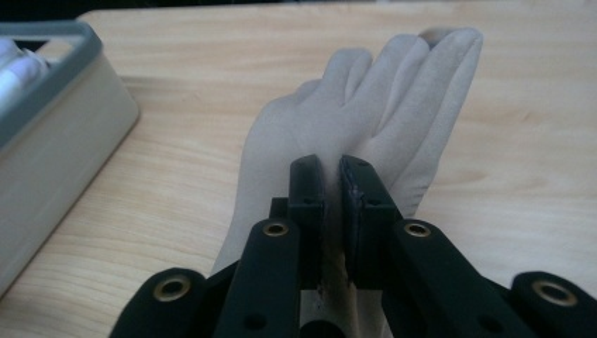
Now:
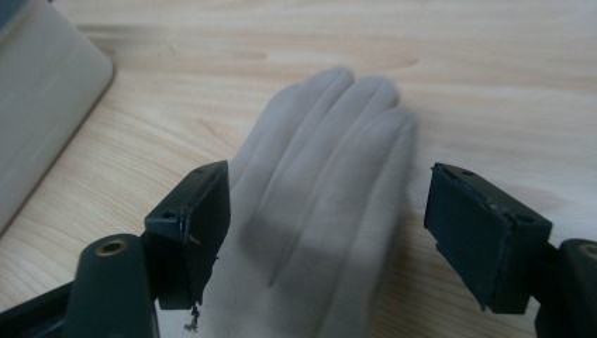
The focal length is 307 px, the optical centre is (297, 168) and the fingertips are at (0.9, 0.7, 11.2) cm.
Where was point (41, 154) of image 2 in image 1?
[82, 177]
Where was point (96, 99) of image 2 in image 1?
[126, 133]
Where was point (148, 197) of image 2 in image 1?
[206, 202]
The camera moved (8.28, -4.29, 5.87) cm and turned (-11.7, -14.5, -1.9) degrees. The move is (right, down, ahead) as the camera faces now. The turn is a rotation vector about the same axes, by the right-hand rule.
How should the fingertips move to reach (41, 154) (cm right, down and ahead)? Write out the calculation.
Match in image 1: (82, 177)
Lens distortion: small
Corrected for the turn = (82, 177) rotated by (11.7, 14.5, 1.9) degrees = (181, 111)
Parallax in x = 181 - 41 = 140 px
Pixels from centre = 181 - 297 = -116 px
Depth = (focal length * move right - pixels from centre * move ahead) / parallax = (307 * 8.28 - (-116) * 5.87) / 140 = (2541.96 - (-680.92)) / 140 = 3222.88 / 140 = 23.0 cm
Right of the camera ~ -19.4 cm
Down from the camera ~ -1.1 cm
Offset = (right, down, depth) - fingertips = (-19.4, -1.1, 23.0) - (0.9, 0.7, 11.2) = (-20.3, -1.8, 11.8) cm
Is that point where the fingertips would close? no
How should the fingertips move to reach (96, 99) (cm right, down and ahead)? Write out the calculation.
Match in image 1: (126, 133)
Lens distortion: small
Corrected for the turn = (126, 133) rotated by (11.7, 14.5, 1.9) degrees = (214, 69)
Parallax in x = 214 - 96 = 118 px
Pixels from centre = 214 - 297 = -83 px
Depth = (focal length * move right - pixels from centre * move ahead) / parallax = (307 * 8.28 - (-83) * 5.87) / 118 = (2541.96 - (-487.21)) / 118 = 3029.17 / 118 = 25.7 cm
Right of the camera ~ -17.0 cm
Down from the camera ~ -5.9 cm
Offset = (right, down, depth) - fingertips = (-17.0, -5.9, 25.7) - (0.9, 0.7, 11.2) = (-17.9, -6.6, 14.5) cm
Is that point where the fingertips would close? no
